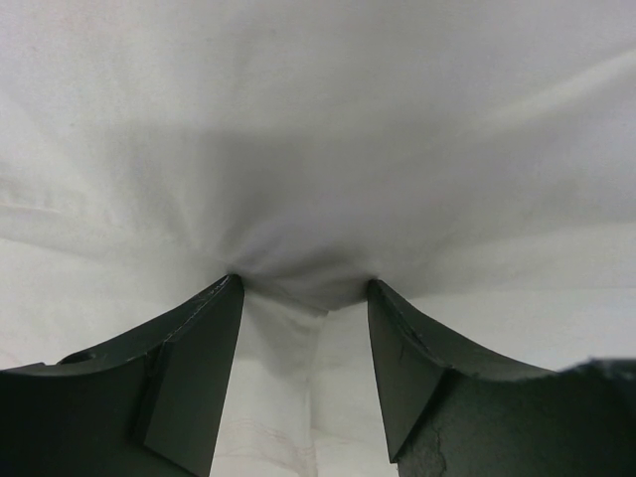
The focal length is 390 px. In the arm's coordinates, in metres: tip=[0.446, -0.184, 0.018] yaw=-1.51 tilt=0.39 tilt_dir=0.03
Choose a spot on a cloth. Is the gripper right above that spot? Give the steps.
Cloth: pixel (438, 148)
Spot straight below the gripper: (299, 288)
Gap right in the picture ≈ 0.043 m
Gap up in the picture ≈ 0.055 m
Picture right, in the arm's axes = (cos(yaw), sin(yaw)) = (cos(-1.51), sin(-1.51)) = (0.061, -0.998)
Picture up, in the arm's axes = (-sin(yaw), cos(yaw)) = (0.998, 0.061)
Move = gap right × picture right + gap up × picture up = 0.043 × (0.061, -0.998) + 0.055 × (0.998, 0.061) = (0.058, -0.040) m
New position = tip + move = (0.446, -0.184) + (0.058, -0.040) = (0.504, -0.224) m
Length of the move = √(0.058² + (-0.040)²) = 0.070 m
Lined up (within 0.02 m)? 0.070 ≥ 0.02, so no
